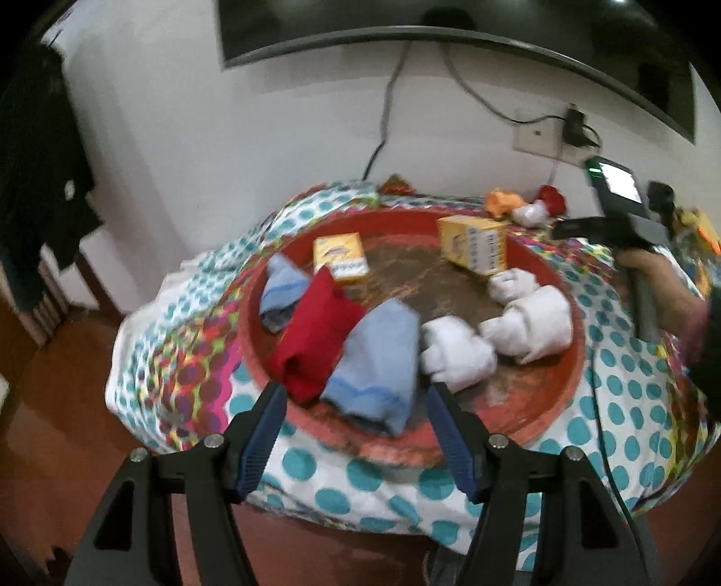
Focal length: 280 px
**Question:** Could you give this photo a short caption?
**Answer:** Folded and rolled cloths and two small yellow boxes sit in a round red tray on a polka-dot tablecloth.

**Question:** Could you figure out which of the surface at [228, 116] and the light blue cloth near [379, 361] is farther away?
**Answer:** the surface at [228, 116]

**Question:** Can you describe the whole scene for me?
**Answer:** A table covered with a patterned, dotted cloth holds a big round reddish tray with red, blue and white cloths and two yellow boxes in it. Black gripper jaws reach in from the bottom, and on the right a hand holds a dark device with a lit screen. Behind the table, a large dark screen hangs on a white wall with cables running down, and dark clothing hangs on the left.

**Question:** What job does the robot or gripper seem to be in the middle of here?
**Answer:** It seems to be handling or sorting the cloths, though the jaws aren't holding anything at this moment.

